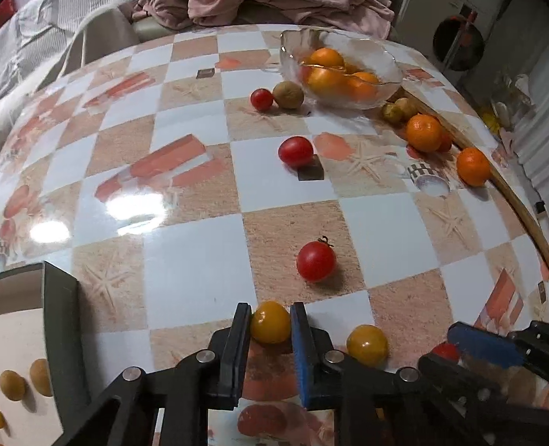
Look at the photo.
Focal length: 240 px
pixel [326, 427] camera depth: 0.098 metres
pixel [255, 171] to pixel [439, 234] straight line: 0.149 metres
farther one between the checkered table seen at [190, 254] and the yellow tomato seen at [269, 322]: The checkered table
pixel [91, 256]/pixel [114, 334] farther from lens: Pixel [91, 256]
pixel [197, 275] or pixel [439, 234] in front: Pixel [197, 275]
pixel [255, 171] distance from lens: 0.170 metres
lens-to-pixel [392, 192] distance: 0.172 metres
